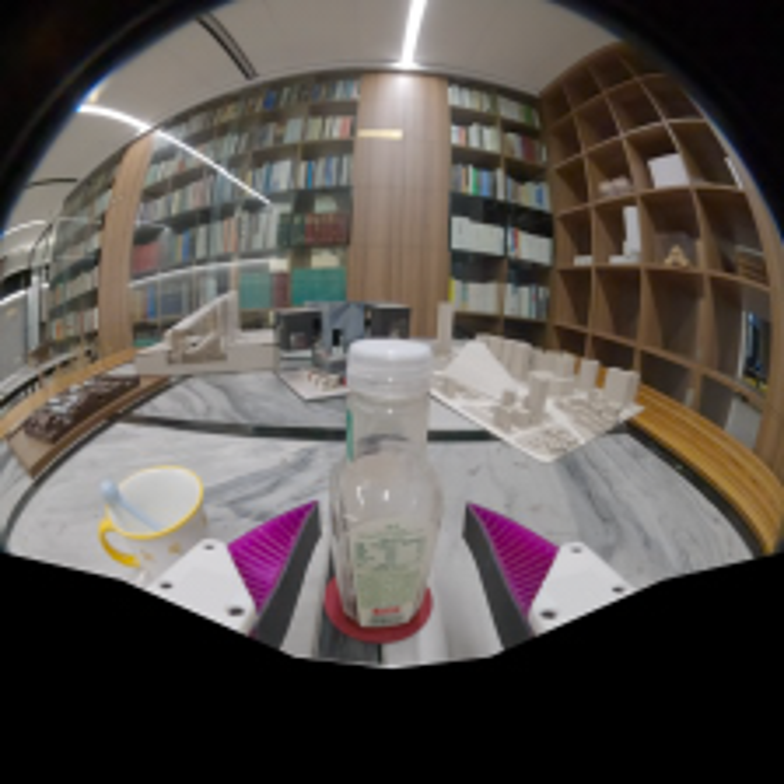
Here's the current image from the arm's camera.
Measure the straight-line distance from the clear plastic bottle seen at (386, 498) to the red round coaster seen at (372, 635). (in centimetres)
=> about 13.6 centimetres
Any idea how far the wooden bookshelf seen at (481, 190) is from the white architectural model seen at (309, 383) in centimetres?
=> about 221.9 centimetres
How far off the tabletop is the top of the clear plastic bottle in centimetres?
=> about 21.3 centimetres
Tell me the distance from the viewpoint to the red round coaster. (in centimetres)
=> about 17.4 centimetres
